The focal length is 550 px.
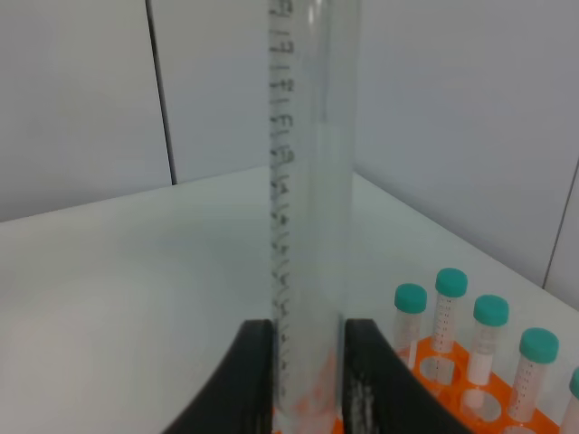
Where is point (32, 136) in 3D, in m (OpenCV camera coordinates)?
(-0.316, -0.100, 0.678)

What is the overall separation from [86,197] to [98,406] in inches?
27.62

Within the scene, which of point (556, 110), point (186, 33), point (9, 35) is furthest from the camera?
point (186, 33)

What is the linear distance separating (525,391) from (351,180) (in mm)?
744

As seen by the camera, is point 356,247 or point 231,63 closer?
point 356,247

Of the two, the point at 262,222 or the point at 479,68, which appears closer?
the point at 479,68

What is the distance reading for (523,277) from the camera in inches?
24.26

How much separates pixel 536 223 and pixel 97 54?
541mm

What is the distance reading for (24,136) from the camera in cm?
67.4

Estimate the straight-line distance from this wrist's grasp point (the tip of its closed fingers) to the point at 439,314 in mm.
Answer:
301

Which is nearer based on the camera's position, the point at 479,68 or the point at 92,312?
the point at 92,312

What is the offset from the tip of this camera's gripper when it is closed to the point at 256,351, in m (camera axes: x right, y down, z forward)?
(-0.009, -0.006, -0.020)

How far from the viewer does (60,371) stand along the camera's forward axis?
18.64 inches

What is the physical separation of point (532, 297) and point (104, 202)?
53.8 centimetres

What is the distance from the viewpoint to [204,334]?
51.8cm

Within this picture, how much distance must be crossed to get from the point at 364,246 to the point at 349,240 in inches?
0.84

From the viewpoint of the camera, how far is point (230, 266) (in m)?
0.62

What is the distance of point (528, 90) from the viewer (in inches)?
22.27

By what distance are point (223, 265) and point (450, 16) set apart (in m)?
0.39

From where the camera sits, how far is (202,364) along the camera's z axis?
485mm

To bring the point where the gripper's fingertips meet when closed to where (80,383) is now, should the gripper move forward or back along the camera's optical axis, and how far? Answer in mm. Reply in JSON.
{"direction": "back", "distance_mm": 30}

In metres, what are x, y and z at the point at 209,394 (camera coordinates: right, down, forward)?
(-0.013, 0.027, 0.086)

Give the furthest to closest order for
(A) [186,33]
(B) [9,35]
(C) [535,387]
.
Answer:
(A) [186,33] → (B) [9,35] → (C) [535,387]

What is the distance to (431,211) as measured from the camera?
75.0 centimetres

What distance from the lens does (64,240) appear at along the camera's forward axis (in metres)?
0.66

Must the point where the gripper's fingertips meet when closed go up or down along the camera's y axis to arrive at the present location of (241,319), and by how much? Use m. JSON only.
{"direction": "down", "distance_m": 0.070}

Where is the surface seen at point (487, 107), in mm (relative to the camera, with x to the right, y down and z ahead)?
(219, -124, 621)
